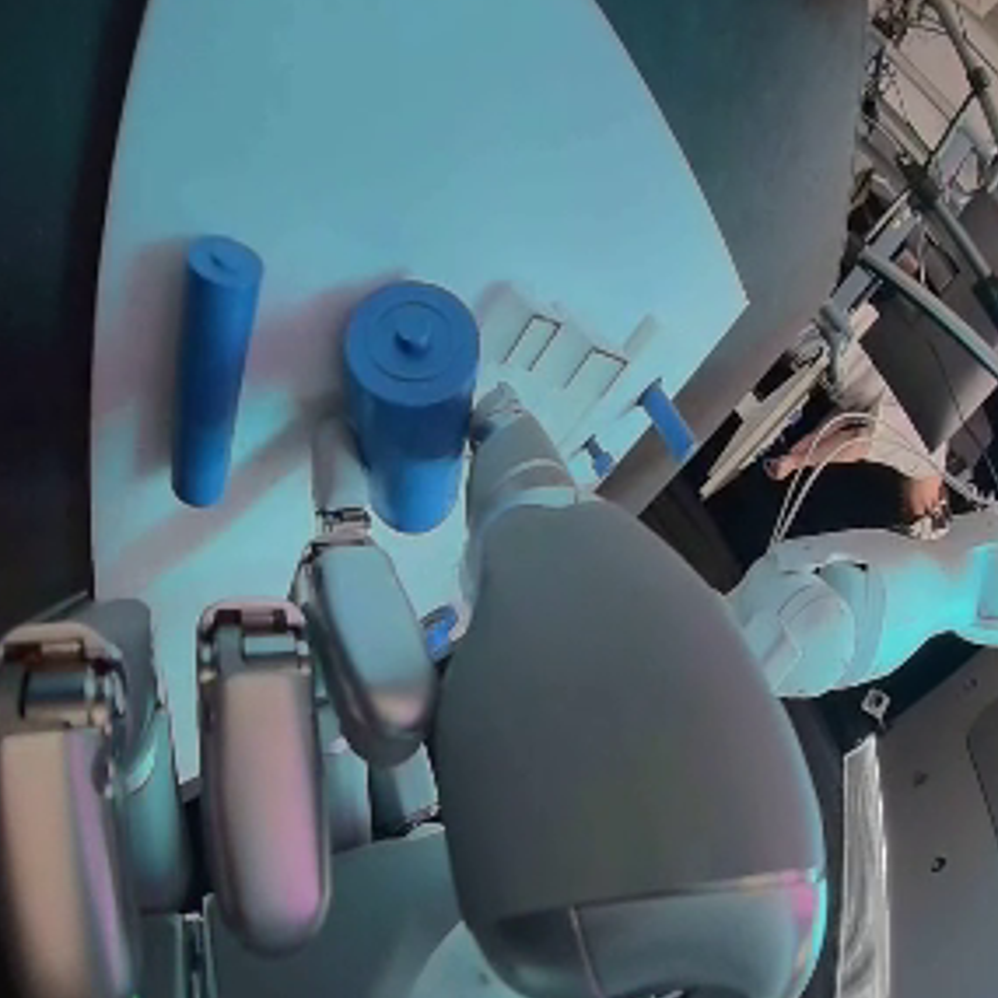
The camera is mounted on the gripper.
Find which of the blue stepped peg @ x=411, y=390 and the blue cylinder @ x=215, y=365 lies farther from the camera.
The blue stepped peg.

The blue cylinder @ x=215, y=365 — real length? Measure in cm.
Approx. 5.1 cm.

